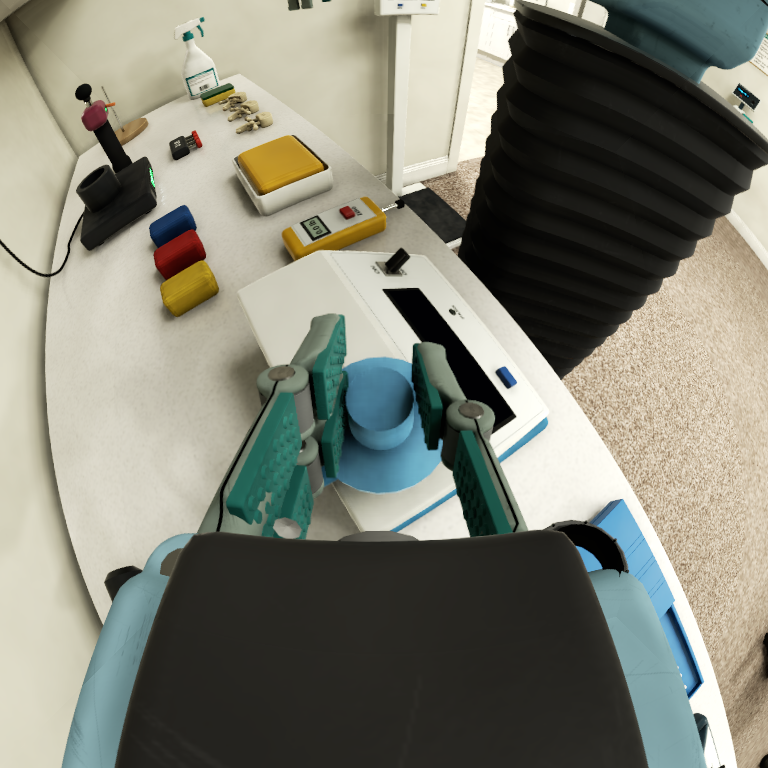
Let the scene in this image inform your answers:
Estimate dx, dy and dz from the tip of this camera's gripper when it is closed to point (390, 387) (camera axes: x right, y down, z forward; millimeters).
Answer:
(4, 2, 0)

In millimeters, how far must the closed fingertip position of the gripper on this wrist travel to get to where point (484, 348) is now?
200

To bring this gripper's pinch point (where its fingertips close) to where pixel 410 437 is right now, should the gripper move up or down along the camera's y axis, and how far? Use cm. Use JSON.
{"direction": "down", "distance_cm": 2.5}

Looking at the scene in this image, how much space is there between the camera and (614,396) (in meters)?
1.280

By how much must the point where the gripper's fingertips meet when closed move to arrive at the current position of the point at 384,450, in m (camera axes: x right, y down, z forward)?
(0.002, 0.030, 0.019)

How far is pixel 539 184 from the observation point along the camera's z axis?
357 millimetres

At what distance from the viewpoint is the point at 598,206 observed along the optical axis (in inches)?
13.75

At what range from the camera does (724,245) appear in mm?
1794

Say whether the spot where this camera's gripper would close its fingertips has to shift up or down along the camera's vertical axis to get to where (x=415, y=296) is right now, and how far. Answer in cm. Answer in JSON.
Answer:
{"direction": "up", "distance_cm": 7.8}

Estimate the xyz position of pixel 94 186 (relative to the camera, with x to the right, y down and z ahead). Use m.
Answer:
(-0.509, -0.347, 0.379)

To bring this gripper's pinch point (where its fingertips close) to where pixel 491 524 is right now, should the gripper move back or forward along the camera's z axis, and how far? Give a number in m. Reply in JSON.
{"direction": "back", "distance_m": 0.066}

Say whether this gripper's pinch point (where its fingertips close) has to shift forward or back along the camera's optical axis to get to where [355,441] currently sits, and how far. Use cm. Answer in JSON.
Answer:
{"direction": "forward", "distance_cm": 2.0}

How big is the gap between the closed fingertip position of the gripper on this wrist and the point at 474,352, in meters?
0.182

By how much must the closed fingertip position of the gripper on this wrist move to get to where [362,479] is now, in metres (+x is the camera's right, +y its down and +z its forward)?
(-0.008, 0.043, 0.018)

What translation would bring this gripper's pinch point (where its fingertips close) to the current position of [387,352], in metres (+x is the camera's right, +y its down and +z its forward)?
(0.004, -0.022, 0.108)

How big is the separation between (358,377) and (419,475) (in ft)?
0.179

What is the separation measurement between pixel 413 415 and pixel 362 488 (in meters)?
0.041

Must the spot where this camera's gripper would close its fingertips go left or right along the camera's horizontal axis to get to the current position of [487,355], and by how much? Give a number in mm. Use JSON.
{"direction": "right", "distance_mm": 96}

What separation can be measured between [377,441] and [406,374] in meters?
0.043

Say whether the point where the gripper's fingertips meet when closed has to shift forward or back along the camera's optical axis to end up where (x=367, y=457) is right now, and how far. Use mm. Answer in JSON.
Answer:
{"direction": "forward", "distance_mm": 19}
